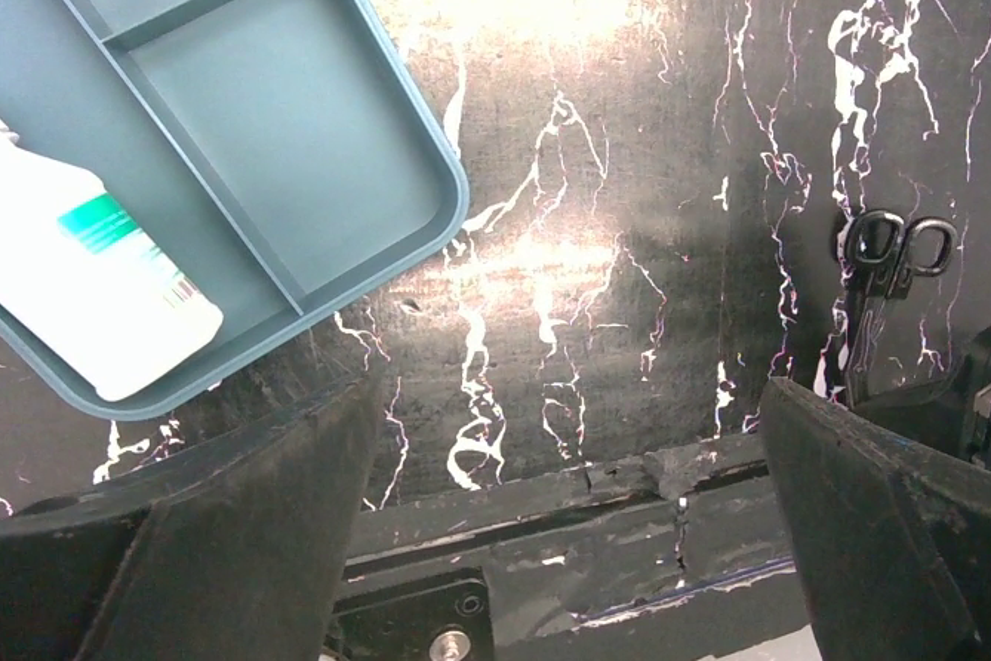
If the white bottle at (59, 254) is tapped gently on its right side as the camera sees it, so it shifts a bit, are the scissors and the white bottle at (59, 254) closer together or further apart afterwards?

further apart

Gripper's trailing side when heading for the white bottle at (59, 254), camera view: right or left?

right

If someone wrongly assumed the white bottle at (59, 254) and the scissors were equally far from the camera, would they underestimate or overestimate how big the white bottle at (59, 254) is compared with the scissors?

overestimate

